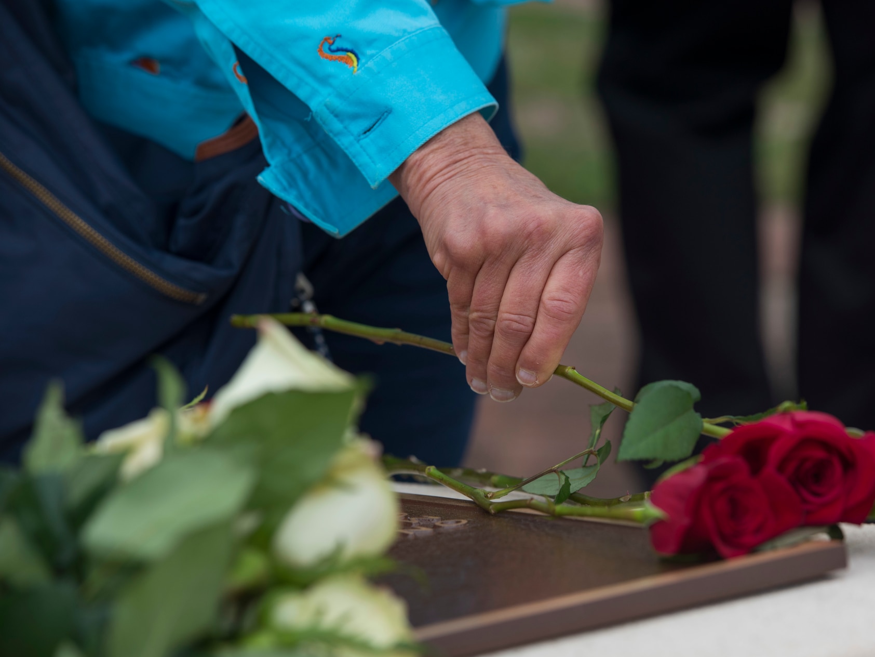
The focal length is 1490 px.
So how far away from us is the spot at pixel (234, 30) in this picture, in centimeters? 89.9 cm
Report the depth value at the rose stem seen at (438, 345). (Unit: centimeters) 94.7 cm
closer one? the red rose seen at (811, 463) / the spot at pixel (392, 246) The red rose seen at (811, 463)
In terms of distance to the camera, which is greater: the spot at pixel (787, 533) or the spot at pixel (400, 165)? The spot at pixel (400, 165)
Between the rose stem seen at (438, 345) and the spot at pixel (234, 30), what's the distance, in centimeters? 23.1 cm
